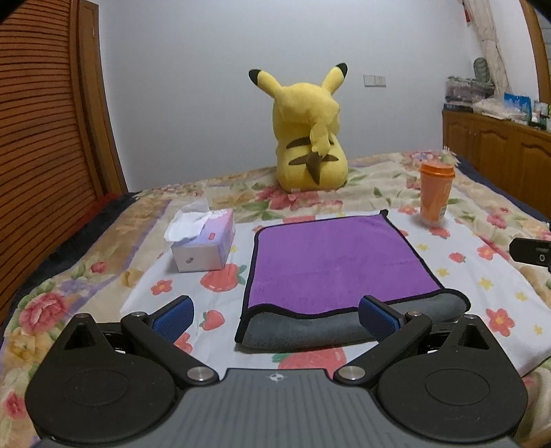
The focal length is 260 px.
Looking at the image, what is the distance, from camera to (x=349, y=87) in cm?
147.1

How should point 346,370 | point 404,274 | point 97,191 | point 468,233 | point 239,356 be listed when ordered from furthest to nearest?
point 97,191
point 468,233
point 404,274
point 239,356
point 346,370

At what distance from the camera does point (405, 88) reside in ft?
4.734

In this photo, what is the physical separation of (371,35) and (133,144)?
1.883 m

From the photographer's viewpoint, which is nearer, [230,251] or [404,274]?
[404,274]

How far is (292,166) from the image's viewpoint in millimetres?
739

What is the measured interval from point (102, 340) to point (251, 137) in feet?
5.639

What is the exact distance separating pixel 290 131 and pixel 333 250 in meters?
0.457

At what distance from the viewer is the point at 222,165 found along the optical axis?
67.44 inches

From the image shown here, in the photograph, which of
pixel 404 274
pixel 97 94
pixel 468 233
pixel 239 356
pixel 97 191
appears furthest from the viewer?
pixel 97 94

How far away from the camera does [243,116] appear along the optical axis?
1.557 m

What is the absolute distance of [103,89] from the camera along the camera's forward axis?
130.6 centimetres

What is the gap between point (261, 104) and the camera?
151.9 cm

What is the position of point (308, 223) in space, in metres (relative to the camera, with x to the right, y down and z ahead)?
(0.063, -0.033, 0.546)

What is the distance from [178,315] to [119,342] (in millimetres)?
39

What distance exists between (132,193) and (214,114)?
910mm

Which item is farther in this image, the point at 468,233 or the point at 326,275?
the point at 468,233

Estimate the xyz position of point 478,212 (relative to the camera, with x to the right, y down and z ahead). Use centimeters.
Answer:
(53.5, -7.0, 53.1)

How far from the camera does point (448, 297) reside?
0.904 ft

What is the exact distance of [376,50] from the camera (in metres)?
1.321

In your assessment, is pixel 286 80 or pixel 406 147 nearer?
pixel 286 80

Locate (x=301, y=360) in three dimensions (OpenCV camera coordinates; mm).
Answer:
(25, 134, 259)

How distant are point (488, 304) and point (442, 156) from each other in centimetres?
90.5
